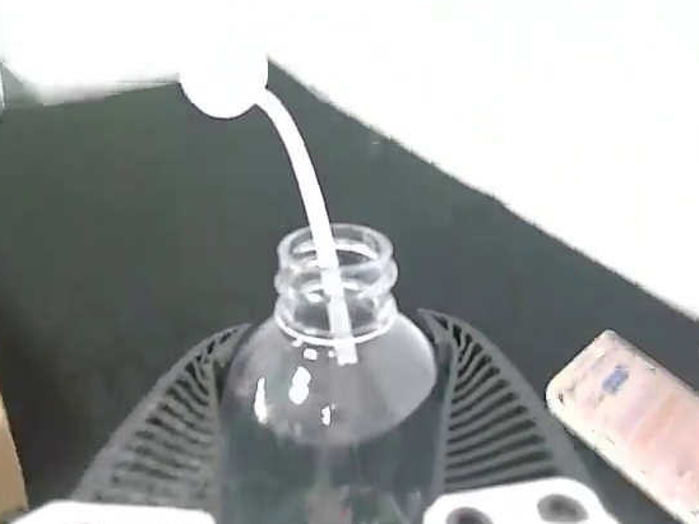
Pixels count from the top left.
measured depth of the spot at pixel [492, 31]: 438 millimetres.
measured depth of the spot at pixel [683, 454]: 287 millimetres.
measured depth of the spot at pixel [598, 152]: 415 millimetres.
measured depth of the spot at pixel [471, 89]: 467 millimetres.
